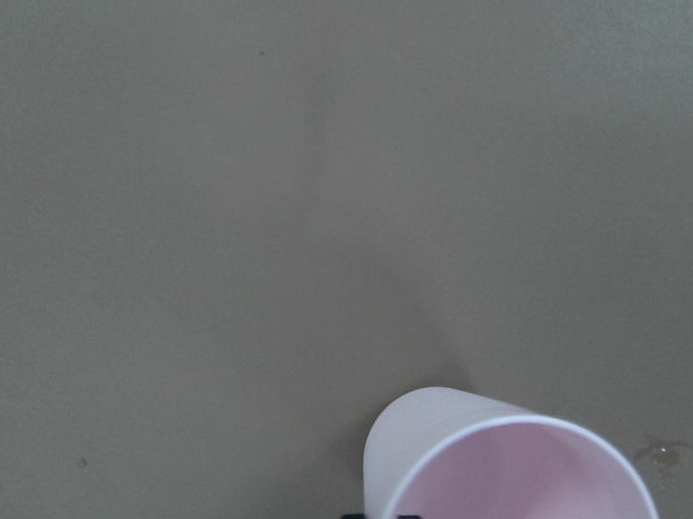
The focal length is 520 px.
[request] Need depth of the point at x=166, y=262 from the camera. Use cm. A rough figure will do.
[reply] 21 cm.
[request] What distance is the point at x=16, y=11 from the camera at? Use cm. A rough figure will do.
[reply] 21 cm.
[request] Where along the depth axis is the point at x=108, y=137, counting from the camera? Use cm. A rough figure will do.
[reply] 21 cm.
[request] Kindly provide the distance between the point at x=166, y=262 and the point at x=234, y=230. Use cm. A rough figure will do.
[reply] 3 cm.
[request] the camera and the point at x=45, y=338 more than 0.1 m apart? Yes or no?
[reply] Yes.
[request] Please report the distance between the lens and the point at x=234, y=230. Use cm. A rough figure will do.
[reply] 21 cm.
